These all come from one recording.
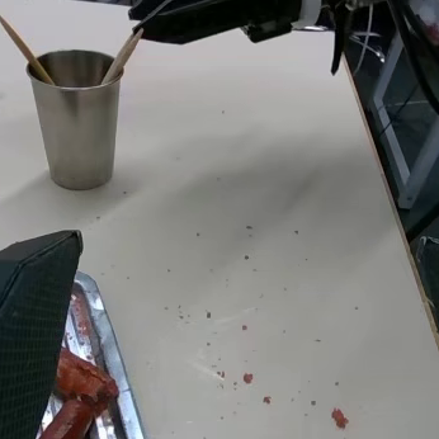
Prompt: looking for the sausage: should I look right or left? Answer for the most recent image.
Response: left

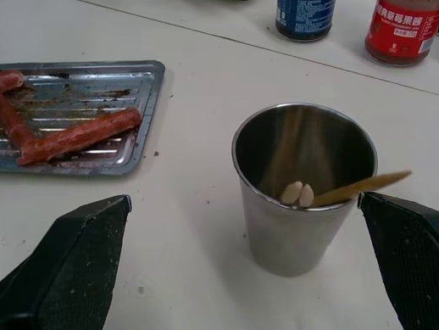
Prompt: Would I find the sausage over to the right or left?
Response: left

